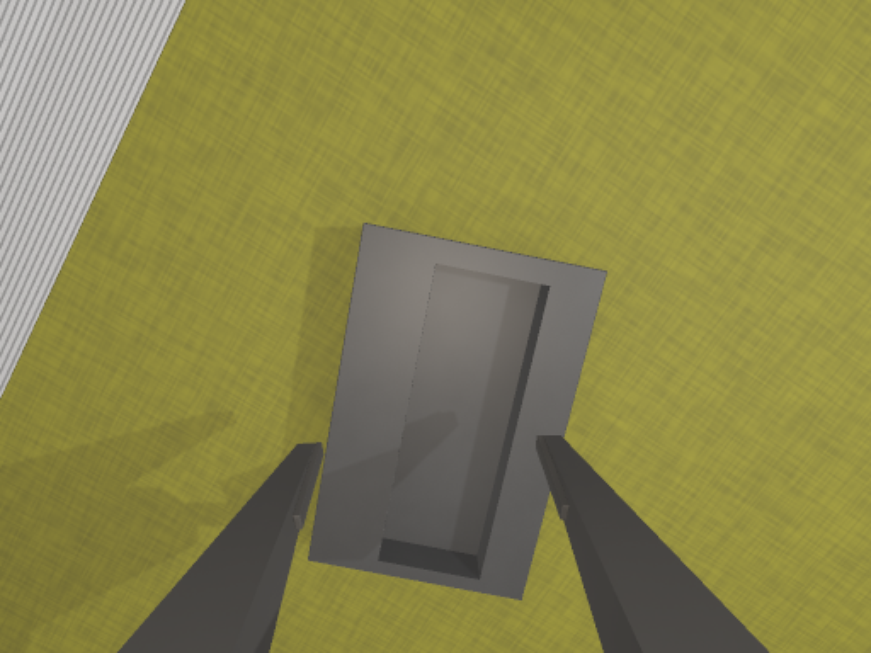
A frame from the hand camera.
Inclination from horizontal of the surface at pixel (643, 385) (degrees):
0
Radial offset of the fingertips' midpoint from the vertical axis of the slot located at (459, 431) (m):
0.014
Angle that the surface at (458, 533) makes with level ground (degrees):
0
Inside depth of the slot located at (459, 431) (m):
0.017
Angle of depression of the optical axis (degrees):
81
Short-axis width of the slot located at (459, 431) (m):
0.049
